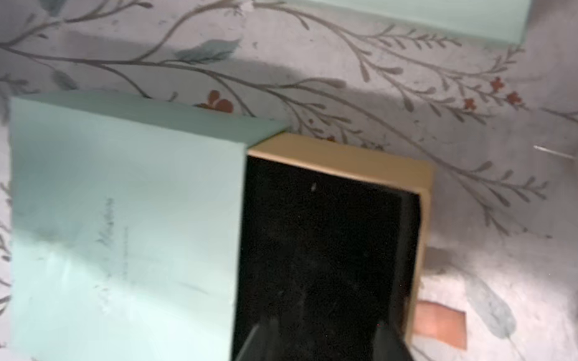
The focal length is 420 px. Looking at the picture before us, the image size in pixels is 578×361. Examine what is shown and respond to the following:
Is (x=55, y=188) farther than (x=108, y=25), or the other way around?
(x=108, y=25)

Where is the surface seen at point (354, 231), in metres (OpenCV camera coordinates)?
(0.018, 0.012, 0.116)

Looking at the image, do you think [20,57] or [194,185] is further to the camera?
[20,57]

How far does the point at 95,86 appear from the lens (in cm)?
18.5

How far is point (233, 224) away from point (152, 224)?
29 millimetres

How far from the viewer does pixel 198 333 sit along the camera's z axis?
143 millimetres

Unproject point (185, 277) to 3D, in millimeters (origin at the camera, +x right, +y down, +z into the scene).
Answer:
(-31, 27, 140)

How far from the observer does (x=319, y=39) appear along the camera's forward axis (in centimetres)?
14.3

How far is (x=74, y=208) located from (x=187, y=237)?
1.69 inches

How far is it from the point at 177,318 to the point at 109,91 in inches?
3.68

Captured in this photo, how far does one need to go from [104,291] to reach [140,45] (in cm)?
8.7

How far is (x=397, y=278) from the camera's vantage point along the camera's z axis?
0.115 m

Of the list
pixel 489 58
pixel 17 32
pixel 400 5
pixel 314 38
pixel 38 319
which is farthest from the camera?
pixel 17 32

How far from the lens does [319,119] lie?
0.493ft

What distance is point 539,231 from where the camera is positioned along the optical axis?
13.1 cm

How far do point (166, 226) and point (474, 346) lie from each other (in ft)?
0.361

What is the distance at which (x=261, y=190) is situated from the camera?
12.4cm

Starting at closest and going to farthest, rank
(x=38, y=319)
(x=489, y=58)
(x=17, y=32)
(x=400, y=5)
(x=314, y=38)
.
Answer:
(x=400, y=5) < (x=489, y=58) < (x=314, y=38) < (x=38, y=319) < (x=17, y=32)

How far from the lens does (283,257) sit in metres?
0.126

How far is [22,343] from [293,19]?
0.149 m

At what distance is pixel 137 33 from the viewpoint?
171 millimetres

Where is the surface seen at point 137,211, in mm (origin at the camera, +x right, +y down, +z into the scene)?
(-47, 8, 141)

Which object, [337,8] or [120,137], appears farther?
[120,137]
